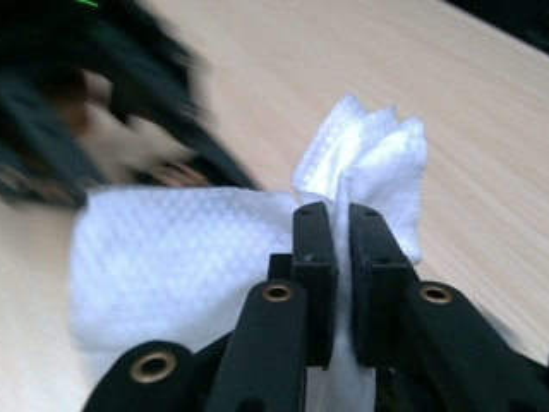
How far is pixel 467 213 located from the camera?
0.219 meters

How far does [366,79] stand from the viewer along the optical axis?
0.312 m

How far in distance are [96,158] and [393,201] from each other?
0.603 feet

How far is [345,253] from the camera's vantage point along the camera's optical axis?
0.091 meters

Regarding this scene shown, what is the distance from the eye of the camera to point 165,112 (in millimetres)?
148

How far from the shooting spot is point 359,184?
113mm

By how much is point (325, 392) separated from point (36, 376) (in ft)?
0.418

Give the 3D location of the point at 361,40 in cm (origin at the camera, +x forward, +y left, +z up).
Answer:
(36.1, -8.6, 16.3)

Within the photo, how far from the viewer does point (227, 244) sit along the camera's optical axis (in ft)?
0.367

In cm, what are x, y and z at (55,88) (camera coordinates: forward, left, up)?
(15.7, 8.9, 4.8)

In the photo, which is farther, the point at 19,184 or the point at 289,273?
the point at 19,184

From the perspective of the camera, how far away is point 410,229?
0.130 m

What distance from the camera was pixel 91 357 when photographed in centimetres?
15.4

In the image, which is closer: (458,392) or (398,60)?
(458,392)

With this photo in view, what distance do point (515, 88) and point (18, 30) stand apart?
36.3cm

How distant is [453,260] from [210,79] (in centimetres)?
21.9

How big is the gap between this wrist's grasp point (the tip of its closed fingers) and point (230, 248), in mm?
29

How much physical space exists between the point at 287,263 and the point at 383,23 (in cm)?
38.7

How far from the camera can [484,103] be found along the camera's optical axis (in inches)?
11.86

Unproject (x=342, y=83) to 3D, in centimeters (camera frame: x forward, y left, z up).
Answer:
(30.5, -5.7, 10.1)

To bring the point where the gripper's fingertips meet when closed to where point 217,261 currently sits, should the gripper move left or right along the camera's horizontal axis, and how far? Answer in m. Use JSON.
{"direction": "left", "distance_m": 0.032}

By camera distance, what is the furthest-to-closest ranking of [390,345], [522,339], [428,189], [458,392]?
[428,189], [522,339], [390,345], [458,392]

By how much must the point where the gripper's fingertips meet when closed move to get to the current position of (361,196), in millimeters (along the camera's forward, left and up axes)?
(2, -11, 9)

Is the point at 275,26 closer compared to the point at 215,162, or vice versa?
the point at 215,162

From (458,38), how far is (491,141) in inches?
6.84

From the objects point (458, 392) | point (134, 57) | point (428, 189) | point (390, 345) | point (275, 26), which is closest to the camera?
point (458, 392)

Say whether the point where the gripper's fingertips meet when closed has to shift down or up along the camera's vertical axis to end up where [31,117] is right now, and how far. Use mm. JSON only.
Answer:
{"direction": "up", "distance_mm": 34}
